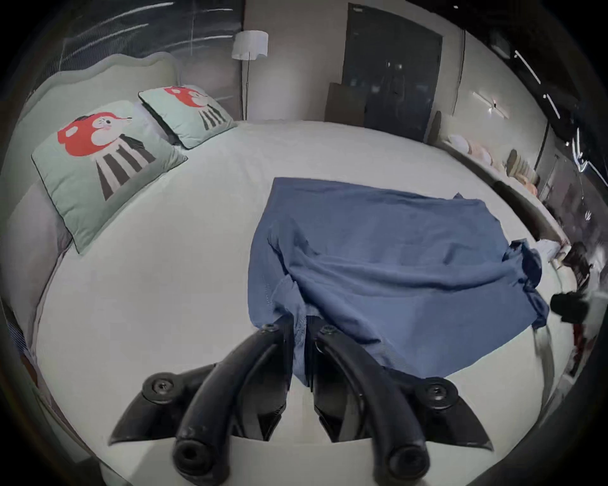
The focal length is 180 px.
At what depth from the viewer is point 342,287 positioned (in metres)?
0.181

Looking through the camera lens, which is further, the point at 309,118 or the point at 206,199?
the point at 309,118

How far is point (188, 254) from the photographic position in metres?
0.206

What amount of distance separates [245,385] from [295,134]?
0.786m

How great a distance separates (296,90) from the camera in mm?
1835

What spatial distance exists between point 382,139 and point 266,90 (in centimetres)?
205.8

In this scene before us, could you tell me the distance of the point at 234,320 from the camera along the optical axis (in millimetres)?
156

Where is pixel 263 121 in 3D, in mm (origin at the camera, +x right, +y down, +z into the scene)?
(-242, -722, 905)

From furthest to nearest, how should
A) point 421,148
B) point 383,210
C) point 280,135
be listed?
point 421,148 → point 280,135 → point 383,210

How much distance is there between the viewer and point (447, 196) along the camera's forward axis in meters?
0.384

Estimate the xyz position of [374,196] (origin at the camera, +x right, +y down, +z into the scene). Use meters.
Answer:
(0.131, -0.087, 0.316)

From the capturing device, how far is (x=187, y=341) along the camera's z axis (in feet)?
0.445

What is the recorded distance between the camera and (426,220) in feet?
0.890

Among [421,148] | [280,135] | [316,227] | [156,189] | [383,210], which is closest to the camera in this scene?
[316,227]

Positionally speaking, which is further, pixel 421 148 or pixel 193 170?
pixel 421 148

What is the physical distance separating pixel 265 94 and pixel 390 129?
6.218 feet

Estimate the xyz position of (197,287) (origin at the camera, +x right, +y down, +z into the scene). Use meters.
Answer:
(-0.121, 0.051, 0.177)

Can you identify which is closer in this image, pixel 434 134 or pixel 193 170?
pixel 193 170

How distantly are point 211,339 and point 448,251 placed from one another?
327 millimetres

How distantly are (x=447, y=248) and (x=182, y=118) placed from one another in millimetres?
919

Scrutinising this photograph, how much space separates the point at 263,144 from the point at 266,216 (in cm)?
40.9

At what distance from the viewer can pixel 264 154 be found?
464 mm

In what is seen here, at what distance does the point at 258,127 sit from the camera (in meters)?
0.765
